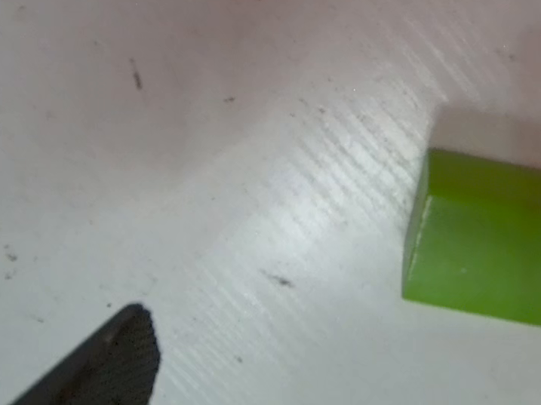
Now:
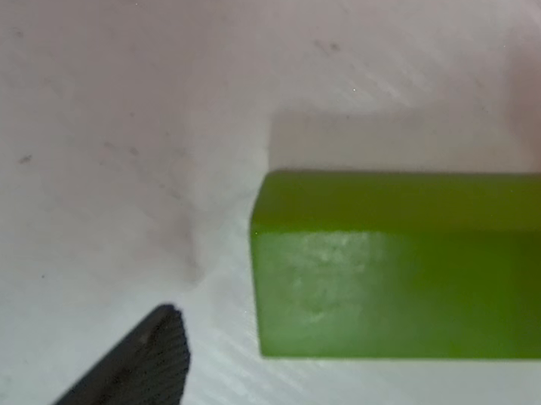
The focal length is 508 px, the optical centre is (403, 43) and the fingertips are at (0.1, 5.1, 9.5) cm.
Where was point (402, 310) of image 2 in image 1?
[526, 279]
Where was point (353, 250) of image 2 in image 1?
[493, 223]
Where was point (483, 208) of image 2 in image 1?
out of view
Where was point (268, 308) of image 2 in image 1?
[417, 256]
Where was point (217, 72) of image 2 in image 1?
[410, 60]
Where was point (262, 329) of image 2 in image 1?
[406, 274]
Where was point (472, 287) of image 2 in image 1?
out of view
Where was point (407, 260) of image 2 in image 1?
[539, 239]
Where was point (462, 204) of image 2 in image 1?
out of view
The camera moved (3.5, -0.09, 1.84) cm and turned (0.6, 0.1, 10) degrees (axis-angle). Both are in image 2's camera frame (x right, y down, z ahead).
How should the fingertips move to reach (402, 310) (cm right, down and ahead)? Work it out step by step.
Same point in image 1: (526, 279)
Lens distortion: small
With the camera's turn undone = (526, 279) rotated by (-0.6, -0.1, -10) degrees = (565, 260)
Disparity in x = 565 - 402 = 163 px
Pixels from centre = 565 - 403 = 162 px
Depth = (focal length × move right - pixels from centre × move ahead) / disparity = (508 × 3.5 - 162 × 1.84) / 163 = (1778 - 298.08) / 163 = 1479.92 / 163 = 9.1 cm
Right of the camera ≈ 0.0 cm
Down from the camera ≈ 4.5 cm
Offset = (right, down, depth) - fingertips = (0.0, 4.5, 9.1) - (0.1, 5.1, 9.5) = (-0.1, -0.6, -0.4) cm
Between the fingers? yes
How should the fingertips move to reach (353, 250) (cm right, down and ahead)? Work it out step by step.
Same point in image 1: (493, 223)
Lens distortion: small
With the camera's turn undone = (493, 223) rotated by (-0.6, -0.1, -10) degrees = (523, 211)
Disparity in x = 523 - 353 = 170 px
Pixels from centre = 523 - 403 = 120 px
Depth = (focal length × move right - pixels from centre × move ahead) / disparity = (508 × 3.5 - 120 × 1.84) / 170 = (1778 - 220.8) / 170 = 1557.2 / 170 = 9.2 cm
Right of the camera ≈ -0.9 cm
Down from the camera ≈ 3.5 cm
Offset = (right, down, depth) - fingertips = (-0.9, 3.5, 9.2) - (0.1, 5.1, 9.5) = (-1.0, -1.6, -0.3) cm
Between the fingers? maybe
